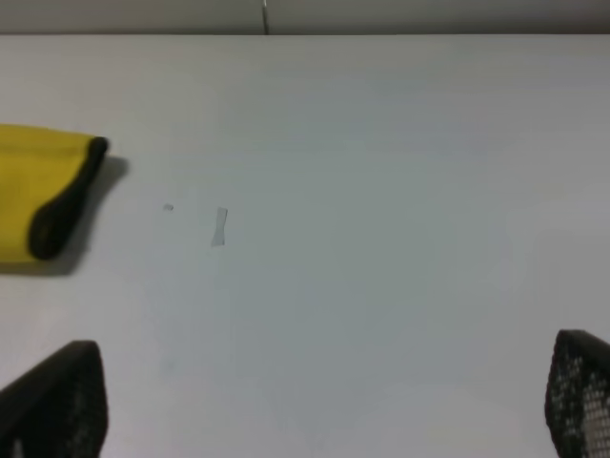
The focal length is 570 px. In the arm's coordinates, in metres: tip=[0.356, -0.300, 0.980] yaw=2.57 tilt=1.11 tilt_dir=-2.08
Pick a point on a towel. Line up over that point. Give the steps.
Towel: at (39, 191)
Spot straight below the gripper: below the image
Gap right in the image ≈ -0.249 m
Gap up in the image ≈ 0.287 m
Image right, in the arm's axes = (cos(yaw), sin(yaw)) = (cos(2.57), sin(2.57)) = (-0.841, 0.541)
Image up, in the arm's axes = (-sin(yaw), cos(yaw)) = (-0.541, -0.841)
Move = gap right × image right + gap up × image up = -0.249 × (-0.841, 0.541) + 0.287 × (-0.541, -0.841) = (0.054, -0.376) m
Target = tip + move = (0.356, -0.300) + (0.054, -0.376) = (0.410, -0.676) m
Distance to move = √(0.054² + (-0.376)²) = 0.380 m
Already lined up (within 0.02 m)? 0.380 ≥ 0.02, so no
